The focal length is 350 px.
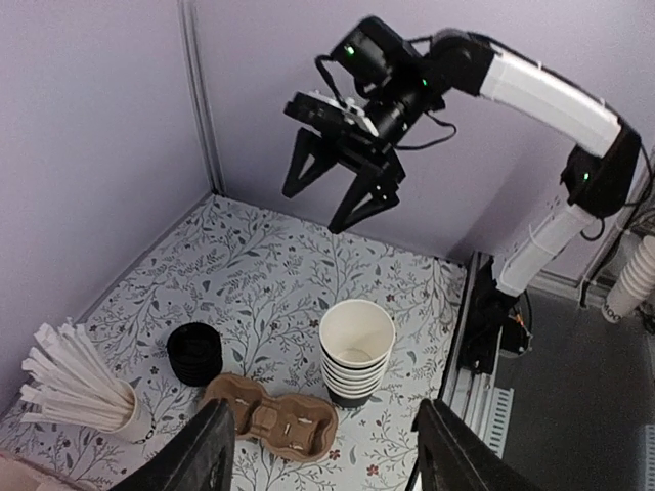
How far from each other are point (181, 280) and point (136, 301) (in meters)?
0.112

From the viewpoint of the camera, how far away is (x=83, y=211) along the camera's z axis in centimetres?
59.8

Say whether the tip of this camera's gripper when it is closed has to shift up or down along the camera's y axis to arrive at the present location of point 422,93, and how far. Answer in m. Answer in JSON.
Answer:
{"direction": "up", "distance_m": 0.212}

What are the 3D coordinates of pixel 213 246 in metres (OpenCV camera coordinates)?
(-0.263, 0.013, 0.798)

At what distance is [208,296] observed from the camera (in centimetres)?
68.7

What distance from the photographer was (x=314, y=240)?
810mm

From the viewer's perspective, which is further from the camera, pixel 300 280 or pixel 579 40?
pixel 300 280

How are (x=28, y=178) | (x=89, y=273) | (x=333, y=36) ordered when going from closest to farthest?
(x=28, y=178) < (x=333, y=36) < (x=89, y=273)

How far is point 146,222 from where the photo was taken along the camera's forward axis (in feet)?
2.560

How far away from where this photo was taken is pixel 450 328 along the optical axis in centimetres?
62.9

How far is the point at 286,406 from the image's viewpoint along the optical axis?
496 millimetres

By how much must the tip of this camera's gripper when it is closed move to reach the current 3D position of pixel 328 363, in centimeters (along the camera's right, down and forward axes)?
(0.4, 9.2, 29.6)

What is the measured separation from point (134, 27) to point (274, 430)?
801 mm

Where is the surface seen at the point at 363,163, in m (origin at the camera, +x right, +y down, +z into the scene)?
(0.038, -0.074, 0.328)

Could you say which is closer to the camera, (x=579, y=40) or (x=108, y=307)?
(x=579, y=40)

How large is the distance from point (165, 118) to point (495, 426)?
3.064 ft

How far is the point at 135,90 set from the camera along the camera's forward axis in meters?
0.631

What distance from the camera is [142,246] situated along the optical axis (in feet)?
2.584

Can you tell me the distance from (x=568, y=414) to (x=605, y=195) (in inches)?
16.02

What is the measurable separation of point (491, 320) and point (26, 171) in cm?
85.1

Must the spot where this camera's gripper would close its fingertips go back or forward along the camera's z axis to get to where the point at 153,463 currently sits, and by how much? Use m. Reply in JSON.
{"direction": "back", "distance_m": 0.037}

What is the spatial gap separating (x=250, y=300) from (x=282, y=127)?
15.78 inches

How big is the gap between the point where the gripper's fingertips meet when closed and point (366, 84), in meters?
0.343

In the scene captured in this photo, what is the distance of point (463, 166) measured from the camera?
0.666m

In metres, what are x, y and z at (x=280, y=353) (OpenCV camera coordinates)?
(-0.077, 0.201, 0.595)

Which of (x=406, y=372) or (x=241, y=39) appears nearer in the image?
(x=406, y=372)

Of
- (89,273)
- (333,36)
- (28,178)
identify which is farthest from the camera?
(89,273)
